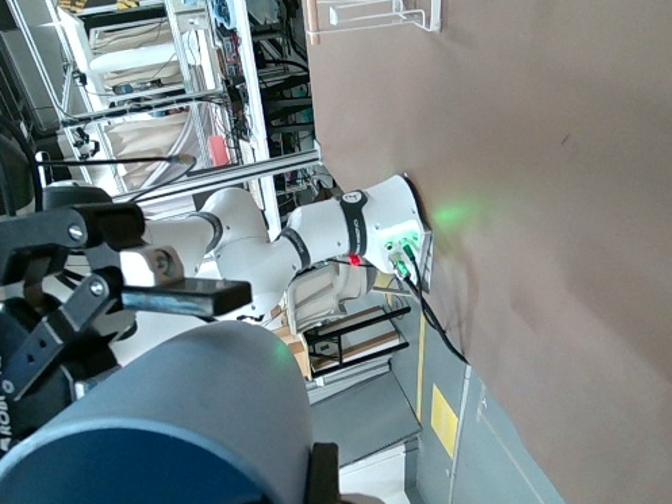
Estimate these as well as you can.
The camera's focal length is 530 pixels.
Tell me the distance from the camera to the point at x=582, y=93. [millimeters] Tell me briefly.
Maybe 560 mm.
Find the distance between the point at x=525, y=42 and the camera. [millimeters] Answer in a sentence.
That's 630 mm.
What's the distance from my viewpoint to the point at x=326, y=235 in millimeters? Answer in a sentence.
I'd say 1018 mm.
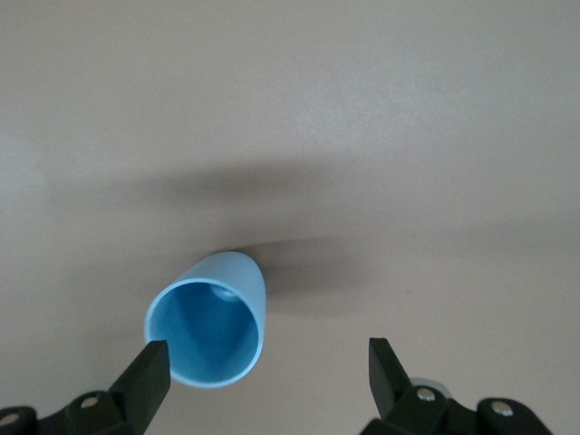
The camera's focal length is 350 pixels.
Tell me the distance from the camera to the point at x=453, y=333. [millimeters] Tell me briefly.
Maybe 343 mm.
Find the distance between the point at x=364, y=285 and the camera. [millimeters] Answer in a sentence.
That's 335 mm.
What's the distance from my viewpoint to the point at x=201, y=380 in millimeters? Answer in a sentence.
I'd say 251 mm.
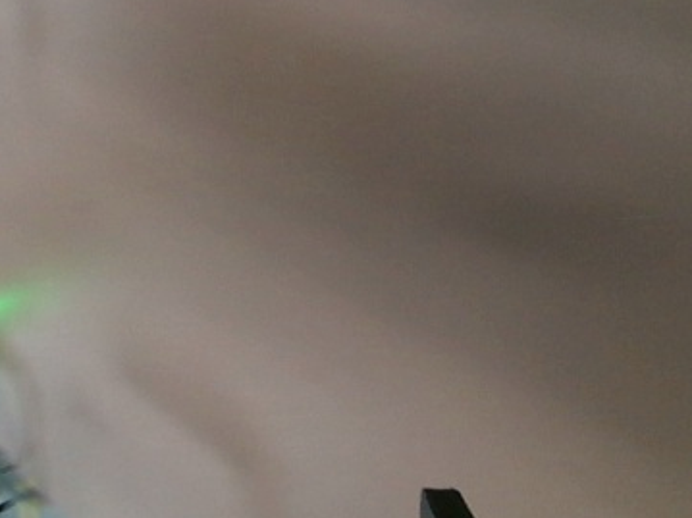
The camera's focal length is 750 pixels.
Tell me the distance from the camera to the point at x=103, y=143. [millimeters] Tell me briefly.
Maybe 646 mm.
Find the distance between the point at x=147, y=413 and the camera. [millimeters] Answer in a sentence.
That's 748 mm.
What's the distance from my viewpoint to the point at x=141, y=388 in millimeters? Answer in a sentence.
I'd say 741 mm.
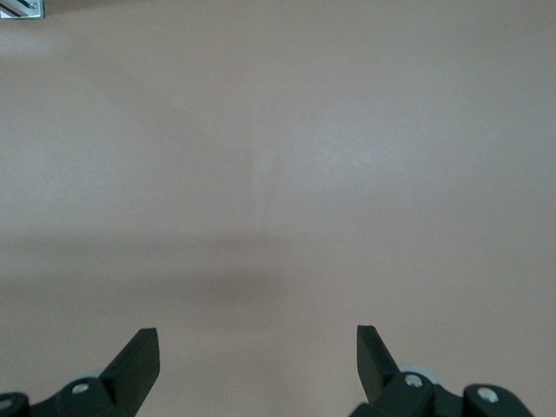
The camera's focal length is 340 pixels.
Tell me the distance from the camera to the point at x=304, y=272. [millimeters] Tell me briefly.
Maybe 676 mm.
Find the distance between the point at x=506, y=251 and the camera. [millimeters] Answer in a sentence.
That's 649 mm.
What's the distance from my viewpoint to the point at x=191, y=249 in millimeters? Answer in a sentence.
I'd say 686 mm.
